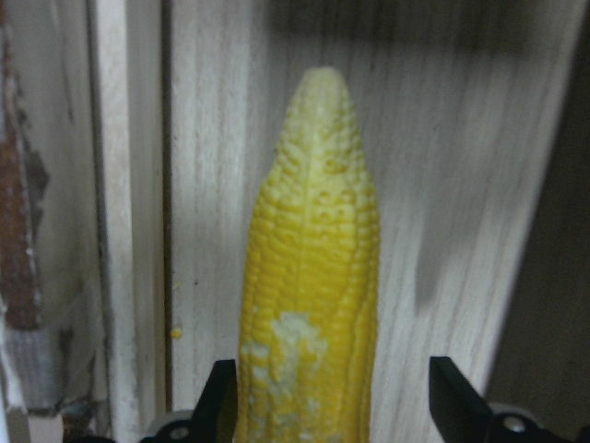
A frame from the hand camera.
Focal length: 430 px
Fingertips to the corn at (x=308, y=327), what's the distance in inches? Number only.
2.0
